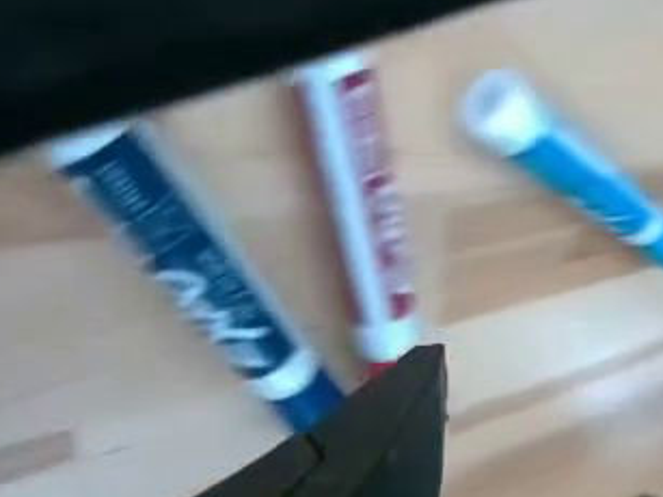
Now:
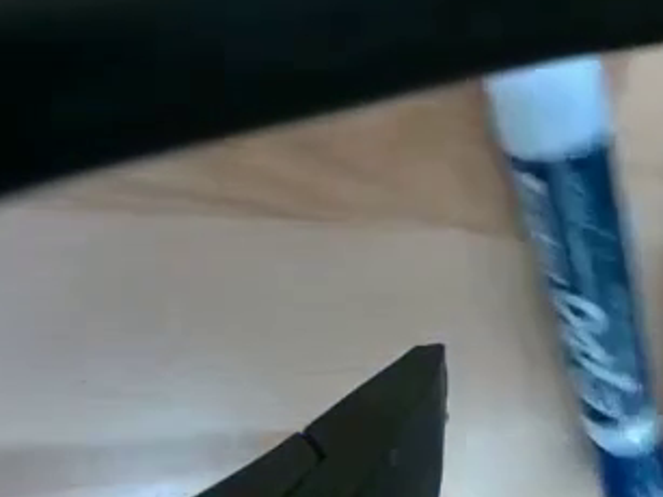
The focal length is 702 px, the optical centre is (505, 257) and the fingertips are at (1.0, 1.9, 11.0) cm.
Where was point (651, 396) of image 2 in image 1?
[289, 339]
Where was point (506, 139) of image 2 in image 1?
[51, 157]
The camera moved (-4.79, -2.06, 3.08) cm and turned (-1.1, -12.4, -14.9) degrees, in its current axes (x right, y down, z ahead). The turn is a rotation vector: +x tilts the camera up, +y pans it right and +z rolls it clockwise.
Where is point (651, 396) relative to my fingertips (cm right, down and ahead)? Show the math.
Match in image 1: (289, 339)
Lens distortion: small
With the camera's turn undone = (289, 339) rotated by (1.1, 12.4, 14.9) degrees = (435, 286)
Parallax in x = 435 - 651 = -216 px
Pixels from centre = 435 - 505 = -70 px
Depth = (focal length * move right - pixels from centre * move ahead) / parallax = (702 * (-4.79) - (-70) * 3.08) / (-216) = (-3362.58 - (-215.6)) / (-216) = -3146.98 / (-216) = 14.6 cm
Right of the camera = (x - centre x) * depth / focal length = (651 - 505) * 14.6 / 702 = 3.0 cm
Down from the camera = (y - centre y) * depth / focal length = (396 - 257) * 14.6 / 702 = 2.9 cm
Offset = (right, down, depth) - fingertips = (3.0, 2.9, 14.6) - (1.0, 1.9, 11.0) = (2.0, 1.0, 3.6) cm
Between the fingers? no
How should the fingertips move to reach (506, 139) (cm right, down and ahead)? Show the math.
Match in image 1: (51, 157)
Lens distortion: small
With the camera's turn undone = (51, 157) rotated by (1.1, 12.4, 14.9) degrees = (277, 70)
Parallax in x = 277 - 506 = -229 px
Pixels from centre = 277 - 505 = -228 px
Depth = (focal length * move right - pixels from centre * move ahead) / parallax = (702 * (-4.79) - (-228) * 3.08) / (-229) = (-3362.58 - (-702.24)) / (-229) = -2660.34 / (-229) = 11.6 cm
Right of the camera = (x - centre x) * depth / focal length = (506 - 505) * 11.6 / 702 = 0.0 cm
Down from the camera = (y - centre y) * depth / focal length = (139 - 257) * 11.6 / 702 = -1.9 cm
Offset = (right, down, depth) - fingertips = (0.0, -1.9, 11.6) - (1.0, 1.9, 11.0) = (-1.0, -3.8, 0.6) cm
Between the fingers? no
